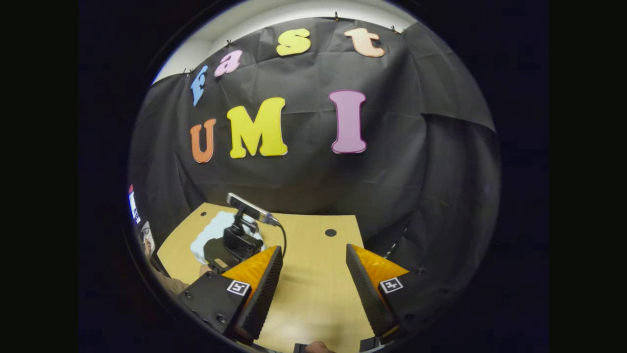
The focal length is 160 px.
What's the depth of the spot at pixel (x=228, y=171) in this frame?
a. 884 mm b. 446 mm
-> a
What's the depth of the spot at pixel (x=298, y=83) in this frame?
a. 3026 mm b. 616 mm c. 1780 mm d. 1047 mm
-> b
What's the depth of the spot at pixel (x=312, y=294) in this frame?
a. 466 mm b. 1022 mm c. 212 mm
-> a
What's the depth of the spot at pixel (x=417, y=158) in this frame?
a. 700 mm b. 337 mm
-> a
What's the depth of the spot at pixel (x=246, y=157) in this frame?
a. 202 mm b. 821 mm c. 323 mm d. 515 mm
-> b
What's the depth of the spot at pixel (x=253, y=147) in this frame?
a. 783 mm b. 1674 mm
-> a
